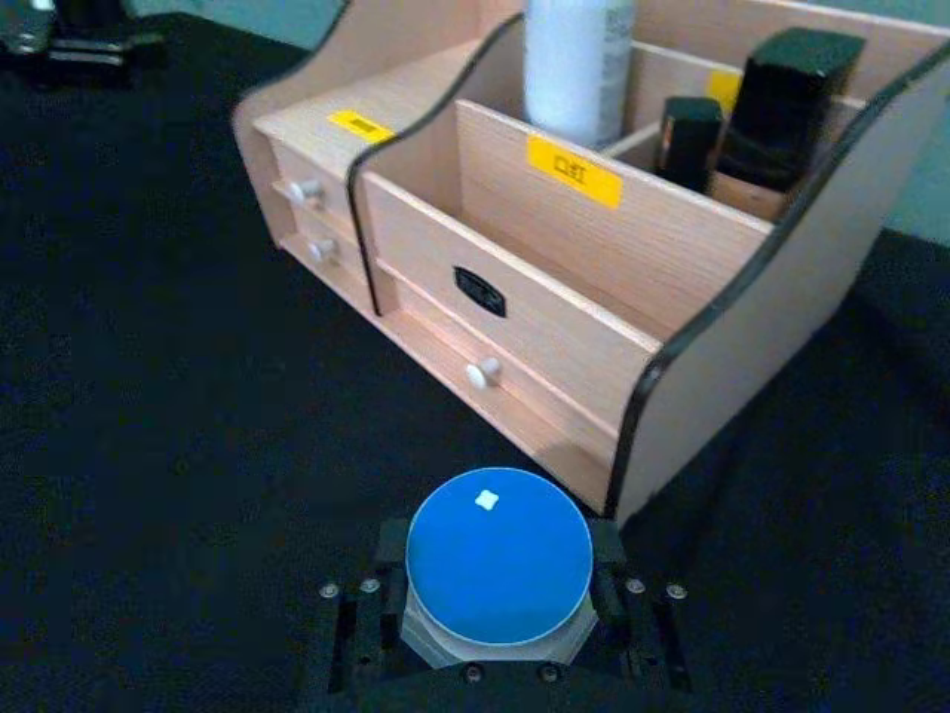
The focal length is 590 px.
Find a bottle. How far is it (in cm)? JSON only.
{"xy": [575, 37], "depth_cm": 22.4}
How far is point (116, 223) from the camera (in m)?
0.414
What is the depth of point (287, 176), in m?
0.339
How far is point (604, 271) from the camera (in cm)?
25.5
